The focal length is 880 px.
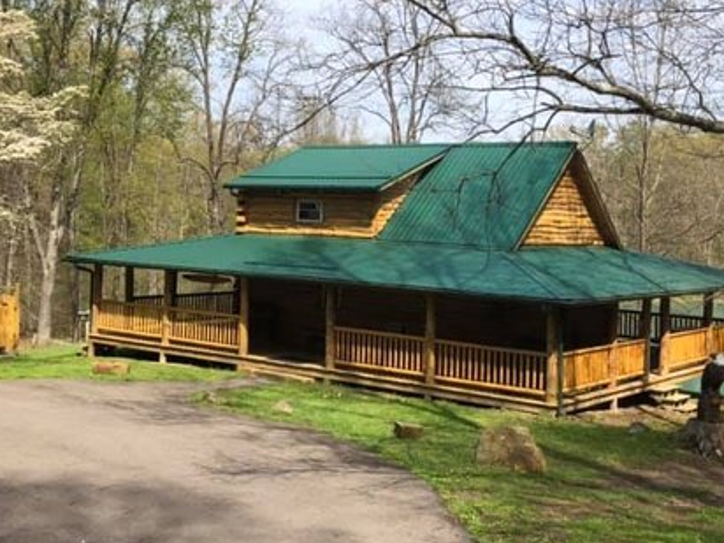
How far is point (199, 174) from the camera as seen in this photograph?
52.6m

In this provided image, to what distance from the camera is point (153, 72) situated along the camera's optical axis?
3434cm

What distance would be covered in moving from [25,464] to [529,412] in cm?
1029

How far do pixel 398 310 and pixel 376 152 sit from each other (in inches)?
205

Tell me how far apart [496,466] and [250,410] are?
5426 mm

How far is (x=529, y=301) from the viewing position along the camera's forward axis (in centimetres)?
1631

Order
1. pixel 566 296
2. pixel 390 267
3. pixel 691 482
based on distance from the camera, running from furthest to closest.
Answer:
pixel 390 267, pixel 566 296, pixel 691 482

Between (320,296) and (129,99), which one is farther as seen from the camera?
(129,99)

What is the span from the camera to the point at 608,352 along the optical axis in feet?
61.8

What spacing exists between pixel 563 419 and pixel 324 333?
7.71 meters

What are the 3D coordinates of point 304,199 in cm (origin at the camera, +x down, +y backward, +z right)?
(-193, -2329, -153)

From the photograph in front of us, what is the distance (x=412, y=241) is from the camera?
2142cm

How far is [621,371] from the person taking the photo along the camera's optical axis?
63.7 feet

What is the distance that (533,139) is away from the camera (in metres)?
8.23

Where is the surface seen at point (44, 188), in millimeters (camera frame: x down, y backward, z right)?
(-3595, -37562, -13813)

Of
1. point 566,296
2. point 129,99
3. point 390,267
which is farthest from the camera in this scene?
point 129,99

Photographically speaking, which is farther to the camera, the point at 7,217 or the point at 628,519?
the point at 7,217

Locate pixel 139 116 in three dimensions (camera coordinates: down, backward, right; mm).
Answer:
(-6259, -34849, -9005)

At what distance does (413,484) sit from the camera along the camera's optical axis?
10.2m

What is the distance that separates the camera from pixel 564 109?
7670 mm

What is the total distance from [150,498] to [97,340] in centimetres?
1558

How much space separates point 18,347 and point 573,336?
1636 cm

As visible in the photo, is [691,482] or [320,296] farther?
[320,296]
